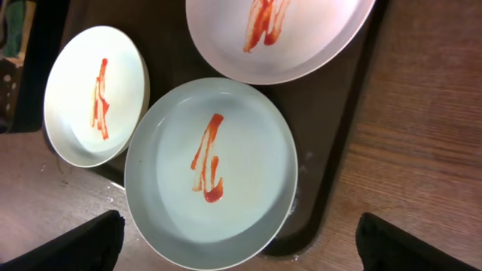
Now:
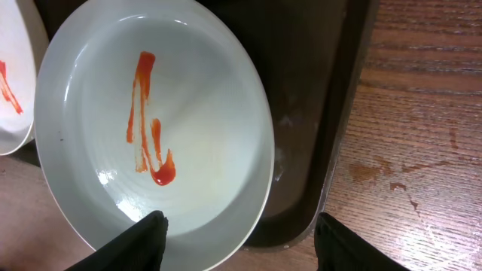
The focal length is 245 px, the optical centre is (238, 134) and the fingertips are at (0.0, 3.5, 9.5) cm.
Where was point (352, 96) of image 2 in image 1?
[344, 157]
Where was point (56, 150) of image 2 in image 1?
[135, 168]
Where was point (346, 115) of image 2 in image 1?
[340, 168]
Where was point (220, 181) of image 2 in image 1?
[254, 203]
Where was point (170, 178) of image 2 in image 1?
[217, 197]
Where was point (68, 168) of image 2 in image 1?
[140, 181]
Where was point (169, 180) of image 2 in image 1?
[216, 199]
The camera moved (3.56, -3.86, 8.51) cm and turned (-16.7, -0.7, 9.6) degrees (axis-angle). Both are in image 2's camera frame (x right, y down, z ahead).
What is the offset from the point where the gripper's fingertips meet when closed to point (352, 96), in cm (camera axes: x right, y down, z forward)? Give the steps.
Same point in image 1: (344, 157)
Lens distortion: small
Without the rotation = (344, 157) rotated by (16.7, 0.7, -9.6) degrees = (347, 66)
Shift in y = 66 - 96 = -30 px
Pixels from centre = 66 - 134 = -68 px
Depth = (focal length × move down - pixels from centre × move ahead) / shift = (245 × (-3.86) - (-68) × 8.51) / (-30) = (-945.7 - (-578.68)) / (-30) = -367.02 / (-30) = 12.2 cm
Right of the camera = (x - centre x) × depth / focal length = (352 - 238) × 12.2 / 245 = 5.7 cm
Down from the camera = (y - centre y) × depth / focal length = (96 - 134) × 12.2 / 245 = -1.9 cm
From the fingertips = (right, down, depth) - fingertips = (5.7, -1.9, 12.2) - (0.0, 3.5, 9.5) = (5.7, -5.4, 2.7) cm
Would the fingertips close on that exact spot? no
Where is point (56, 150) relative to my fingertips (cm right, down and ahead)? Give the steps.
Same point in image 1: (135, 168)
Lens distortion: small
Without the rotation = (135, 168) rotated by (16.7, 0.7, -9.6) degrees = (140, 113)
Shift in x = 140 - 56 = 84 px
Pixels from centre = 140 - 238 = -98 px
Depth = (focal length × move right - pixels from centre × move ahead) / shift = (245 × 3.56 - (-98) × 8.51) / 84 = (872.2 - (-833.98)) / 84 = 1706.18 / 84 = 20.3 cm
Right of the camera ≈ -15.2 cm
Down from the camera ≈ 1.4 cm
From the fingertips = (right, down, depth) - fingertips = (-15.2, 1.4, 20.3) - (0.0, 3.5, 9.5) = (-15.2, -2.1, 10.8) cm
Would the fingertips close on that exact spot? no
